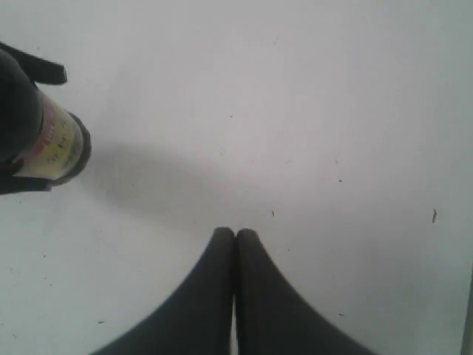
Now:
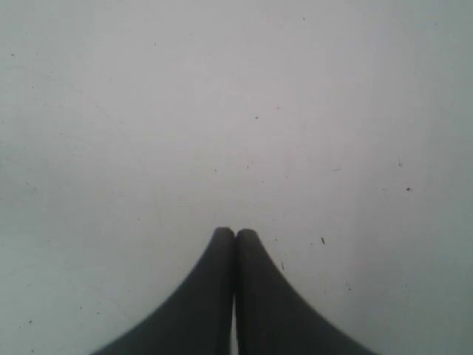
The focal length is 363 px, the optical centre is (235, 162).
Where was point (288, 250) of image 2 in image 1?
[248, 221]
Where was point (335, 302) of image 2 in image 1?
[278, 261]
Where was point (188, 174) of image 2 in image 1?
[176, 157]
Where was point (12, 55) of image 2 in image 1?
[41, 47]
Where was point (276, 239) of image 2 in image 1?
[239, 212]
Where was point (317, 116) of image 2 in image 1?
[280, 121]
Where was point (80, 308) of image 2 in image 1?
[86, 251]
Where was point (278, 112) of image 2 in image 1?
[251, 116]
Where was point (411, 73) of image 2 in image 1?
[354, 95]
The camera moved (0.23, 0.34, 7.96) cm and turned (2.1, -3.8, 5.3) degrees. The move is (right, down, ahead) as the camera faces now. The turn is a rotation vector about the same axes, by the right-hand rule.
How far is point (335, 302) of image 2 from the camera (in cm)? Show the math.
Match in image 1: (278, 261)
Lens distortion: small
Without the rotation = (278, 261) rotated by (-2.1, 3.8, -5.3) degrees = (313, 271)
Shift in y = 271 - 302 = -31 px
Pixels from centre = 271 - 162 = 109 px
Depth = (focal length * move down - pixels from centre * move ahead) / shift = (363 * 0.34 - 109 * 7.96) / (-31) = (123.42 - 867.64) / (-31) = -744.22 / (-31) = 24.0 cm
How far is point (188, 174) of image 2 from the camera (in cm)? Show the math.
Match in image 1: (176, 157)
Lens distortion: small
Without the rotation = (176, 157) rotated by (-2.1, 3.8, -5.3) degrees = (201, 175)
Shift in x = 201 - 188 = 13 px
Pixels from centre = 201 - 235 = -34 px
Depth = (focal length * move right - pixels from centre * move ahead) / shift = (363 * 0.23 - (-34) * 7.96) / 13 = (83.49 - (-270.64)) / 13 = 354.13 / 13 = 27.2 cm
